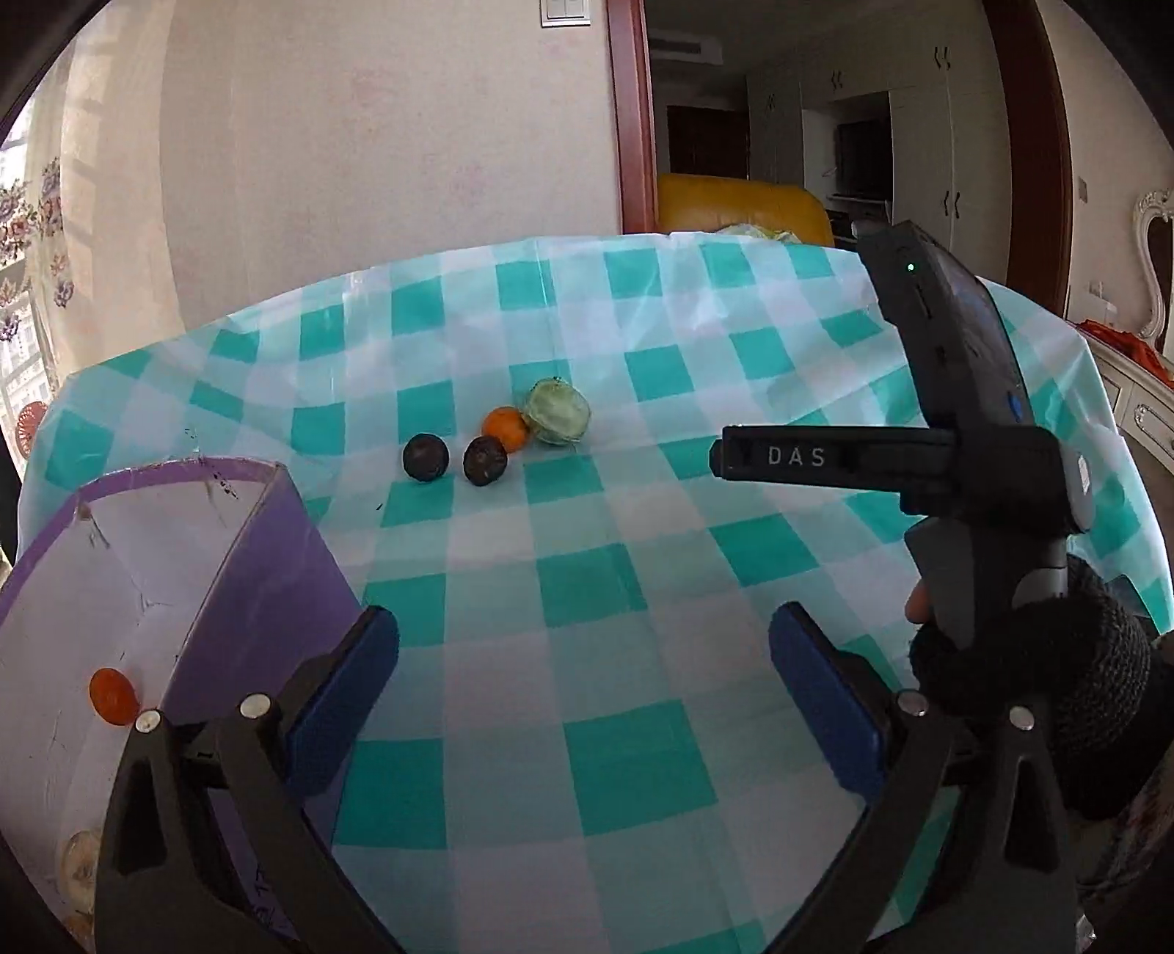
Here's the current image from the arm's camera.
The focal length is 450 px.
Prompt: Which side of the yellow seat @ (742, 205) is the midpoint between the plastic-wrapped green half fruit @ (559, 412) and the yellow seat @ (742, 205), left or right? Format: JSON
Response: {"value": "left"}

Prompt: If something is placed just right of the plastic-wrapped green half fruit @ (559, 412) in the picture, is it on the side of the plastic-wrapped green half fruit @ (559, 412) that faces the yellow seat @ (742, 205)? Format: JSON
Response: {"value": "yes"}

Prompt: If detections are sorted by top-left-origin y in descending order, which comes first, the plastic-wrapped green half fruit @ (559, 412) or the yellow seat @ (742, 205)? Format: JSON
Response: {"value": "the plastic-wrapped green half fruit"}

